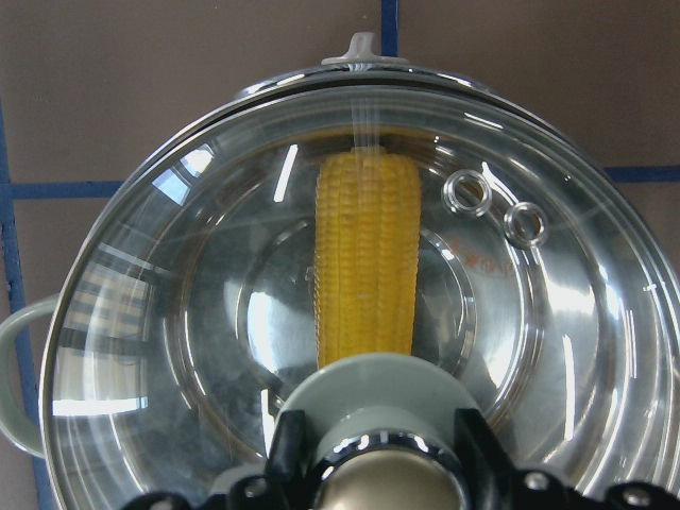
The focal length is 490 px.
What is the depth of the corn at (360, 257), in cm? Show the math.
Physical span ≈ 4.8 cm
Edge pixels: (314, 256), (416, 259)
Span in pixels = √((416 - 314)² + (259 - 256)²) = 102 px
Distance = focal length × physical span / span in pixels = 490 × 4.8 / 102 = 23.1 cm
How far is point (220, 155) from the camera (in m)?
0.179
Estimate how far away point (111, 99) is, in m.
0.294
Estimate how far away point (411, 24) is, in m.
0.292
